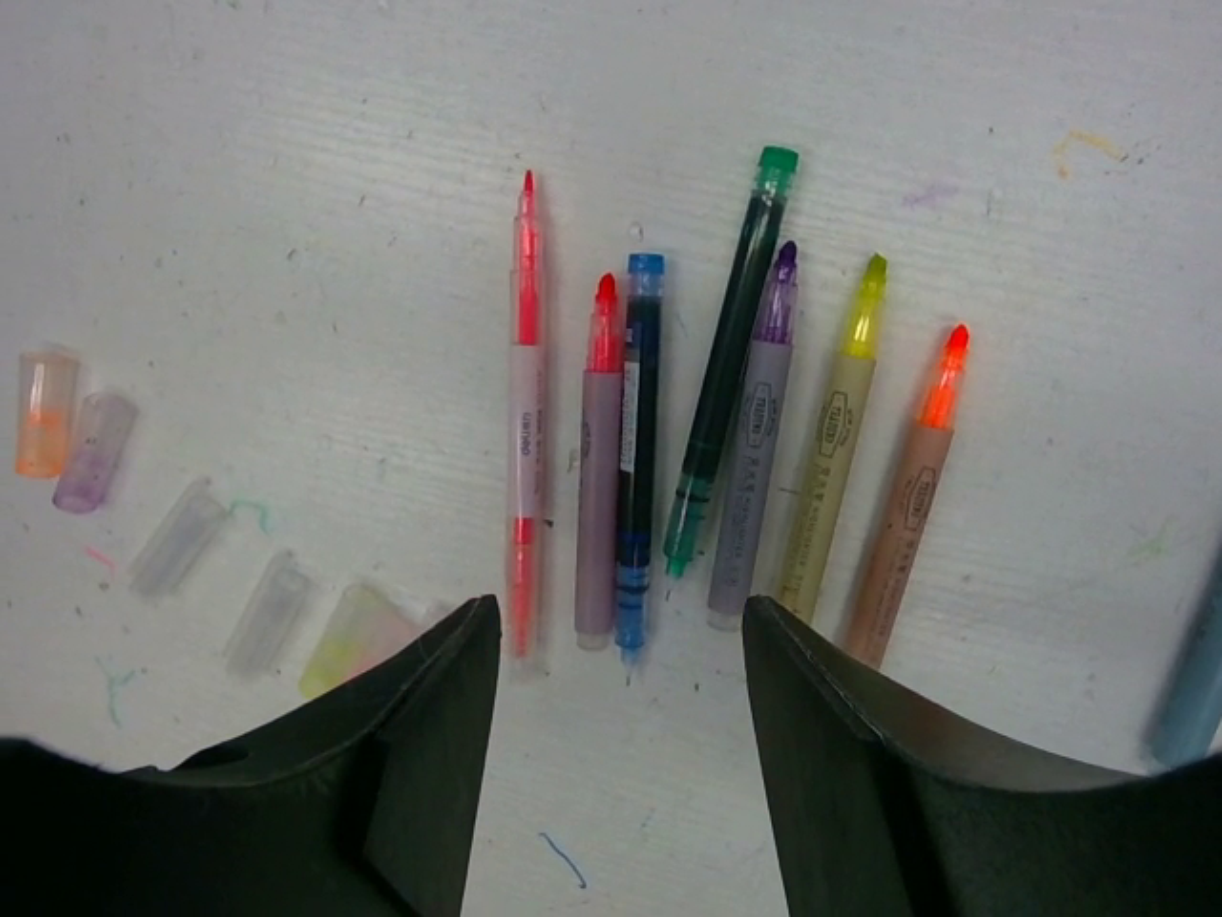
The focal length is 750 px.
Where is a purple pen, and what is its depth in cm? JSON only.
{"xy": [770, 354], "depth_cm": 19.0}
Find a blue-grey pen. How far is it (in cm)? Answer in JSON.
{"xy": [1186, 725], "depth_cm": 19.7}
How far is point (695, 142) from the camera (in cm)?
19.1
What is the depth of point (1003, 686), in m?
0.21
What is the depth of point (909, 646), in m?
0.21
